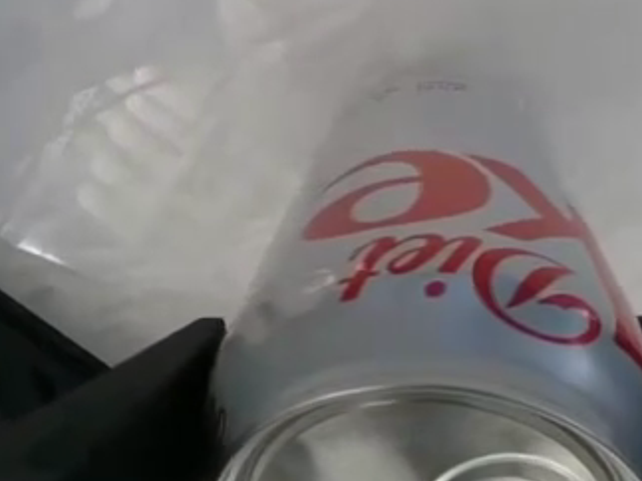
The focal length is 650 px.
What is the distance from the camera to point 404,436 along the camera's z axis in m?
0.072

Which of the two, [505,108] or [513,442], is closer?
[513,442]

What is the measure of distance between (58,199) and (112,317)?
0.046 metres

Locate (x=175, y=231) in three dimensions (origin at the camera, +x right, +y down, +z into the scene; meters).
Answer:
(-0.046, -0.003, 0.207)

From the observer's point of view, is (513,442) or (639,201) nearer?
(513,442)

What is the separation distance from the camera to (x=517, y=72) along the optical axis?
0.168m

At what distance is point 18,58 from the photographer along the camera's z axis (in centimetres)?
18.8

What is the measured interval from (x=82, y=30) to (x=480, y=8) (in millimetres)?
109

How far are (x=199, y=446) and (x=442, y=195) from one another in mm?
50

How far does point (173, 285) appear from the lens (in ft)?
0.712

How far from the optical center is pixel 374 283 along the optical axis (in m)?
0.078

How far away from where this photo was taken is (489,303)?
0.243 feet

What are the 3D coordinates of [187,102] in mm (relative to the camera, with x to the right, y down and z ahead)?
(-38, -40, 186)

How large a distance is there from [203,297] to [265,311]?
0.137 meters

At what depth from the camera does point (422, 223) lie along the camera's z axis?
0.283 ft

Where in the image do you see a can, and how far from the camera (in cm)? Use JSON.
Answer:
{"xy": [458, 392], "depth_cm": 6.8}

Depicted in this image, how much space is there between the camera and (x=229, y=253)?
0.208 m

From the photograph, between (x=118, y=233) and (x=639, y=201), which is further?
(x=118, y=233)
